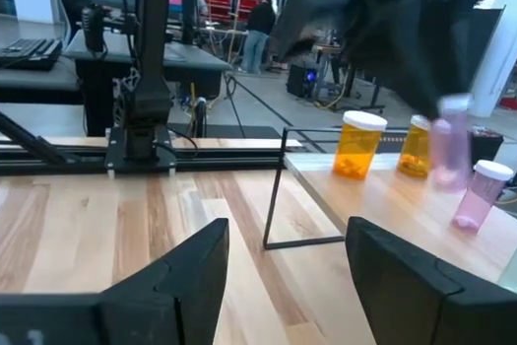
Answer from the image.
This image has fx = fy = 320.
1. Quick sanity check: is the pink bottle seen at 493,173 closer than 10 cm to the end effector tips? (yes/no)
no
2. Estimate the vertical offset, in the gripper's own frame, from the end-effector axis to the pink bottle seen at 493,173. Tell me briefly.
Move the gripper 3.5 cm down.
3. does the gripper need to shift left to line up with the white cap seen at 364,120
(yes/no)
no
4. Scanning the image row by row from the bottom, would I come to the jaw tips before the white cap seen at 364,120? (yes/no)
Yes.
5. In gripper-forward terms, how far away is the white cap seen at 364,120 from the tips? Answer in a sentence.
The forward offset of the white cap seen at 364,120 from the gripper's fingertips along the approach axis is 23.5 cm.
